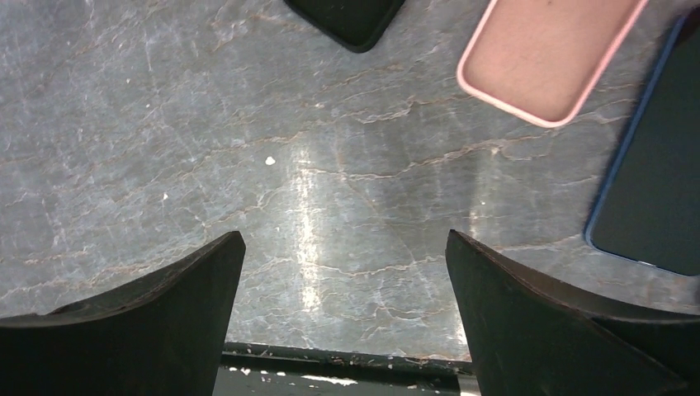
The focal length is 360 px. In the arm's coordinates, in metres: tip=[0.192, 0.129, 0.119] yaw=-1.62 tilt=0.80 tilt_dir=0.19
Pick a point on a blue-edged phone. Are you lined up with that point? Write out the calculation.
Blue-edged phone: pixel (652, 190)
Where the gripper would land if lowered straight down: (379, 206)
Error right in the picture ~ 0.165 m
Error up in the picture ~ 0.015 m
Picture right, in the arm's axes = (cos(yaw), sin(yaw)) = (cos(-1.62), sin(-1.62)) = (-0.049, -0.999)
Picture up, in the arm's axes = (-sin(yaw), cos(yaw)) = (0.999, -0.049)
Move = error right * picture right + error up * picture up = 0.165 * (-0.049, -0.999) + 0.015 * (0.999, -0.049) = (0.007, -0.166) m
New position = tip + move = (0.192, 0.129) + (0.007, -0.166) = (0.199, -0.037) m
Distance to move = sqrt(0.007**2 + (-0.166)**2) = 0.166 m
Lined up (within 0.02 m)? 0.166 >= 0.02, so no
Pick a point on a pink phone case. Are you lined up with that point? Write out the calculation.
Pink phone case: pixel (549, 57)
Where the gripper would land if lowered straight down: (379, 206)
Error right in the picture ~ 0.104 m
Error up in the picture ~ 0.095 m
Picture right, in the arm's axes = (cos(yaw), sin(yaw)) = (cos(-1.62), sin(-1.62)) = (-0.049, -0.999)
Picture up, in the arm's axes = (-sin(yaw), cos(yaw)) = (0.999, -0.049)
Move = error right * picture right + error up * picture up = 0.104 * (-0.049, -0.999) + 0.095 * (0.999, -0.049) = (0.090, -0.109) m
New position = tip + move = (0.192, 0.129) + (0.090, -0.109) = (0.282, 0.020) m
Distance to move = sqrt(0.090**2 + (-0.109)**2) = 0.141 m
Lined up (within 0.02 m)? 0.141 >= 0.02, so no
